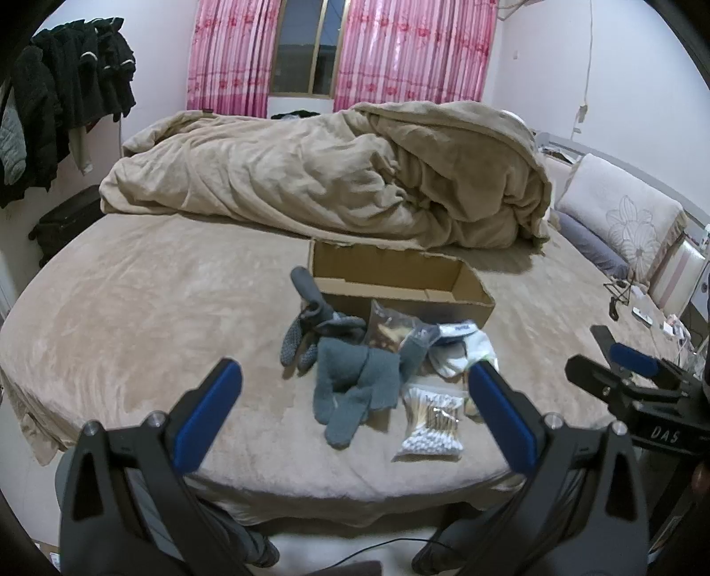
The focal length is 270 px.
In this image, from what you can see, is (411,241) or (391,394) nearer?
(391,394)

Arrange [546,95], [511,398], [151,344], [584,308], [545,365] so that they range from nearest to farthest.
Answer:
[511,398], [151,344], [545,365], [584,308], [546,95]

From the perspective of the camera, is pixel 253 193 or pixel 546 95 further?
pixel 546 95

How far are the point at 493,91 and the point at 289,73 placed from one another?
224.4cm

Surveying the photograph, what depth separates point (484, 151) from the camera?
0.417 metres

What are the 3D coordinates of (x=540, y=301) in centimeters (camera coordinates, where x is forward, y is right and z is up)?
(50.7, 42.0, -3.2)

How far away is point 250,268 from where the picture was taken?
43.2cm

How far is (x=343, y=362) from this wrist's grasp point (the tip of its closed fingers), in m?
0.144

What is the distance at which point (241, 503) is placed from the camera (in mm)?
196

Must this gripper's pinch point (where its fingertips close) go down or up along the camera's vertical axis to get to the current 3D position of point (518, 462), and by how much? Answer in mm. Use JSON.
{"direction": "down", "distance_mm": 23}

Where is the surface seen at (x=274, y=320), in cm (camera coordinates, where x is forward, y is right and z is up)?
(34.6, -10.3, -4.4)

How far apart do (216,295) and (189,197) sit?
0.322 m

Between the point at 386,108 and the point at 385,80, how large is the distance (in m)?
2.348

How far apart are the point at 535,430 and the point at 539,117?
2623 mm

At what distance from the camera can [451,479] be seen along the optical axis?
0.230 meters

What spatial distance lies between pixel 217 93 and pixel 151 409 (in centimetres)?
303.6

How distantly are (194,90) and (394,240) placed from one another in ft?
9.849

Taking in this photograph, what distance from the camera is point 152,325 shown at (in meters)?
0.291

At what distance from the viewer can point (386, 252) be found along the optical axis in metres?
0.416

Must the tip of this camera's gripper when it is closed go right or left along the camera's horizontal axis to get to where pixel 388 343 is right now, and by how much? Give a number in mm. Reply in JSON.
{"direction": "right", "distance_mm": 39}

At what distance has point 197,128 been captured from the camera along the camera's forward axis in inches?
26.78

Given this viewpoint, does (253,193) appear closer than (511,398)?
No

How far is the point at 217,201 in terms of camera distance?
0.525m

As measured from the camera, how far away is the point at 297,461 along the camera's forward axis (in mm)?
220

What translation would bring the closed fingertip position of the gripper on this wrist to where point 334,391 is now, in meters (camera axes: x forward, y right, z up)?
(0.147, -0.019, -0.077)

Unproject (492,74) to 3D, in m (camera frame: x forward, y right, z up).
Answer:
(2.040, 1.555, 2.369)

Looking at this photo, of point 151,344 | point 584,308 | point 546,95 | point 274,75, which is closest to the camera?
point 151,344
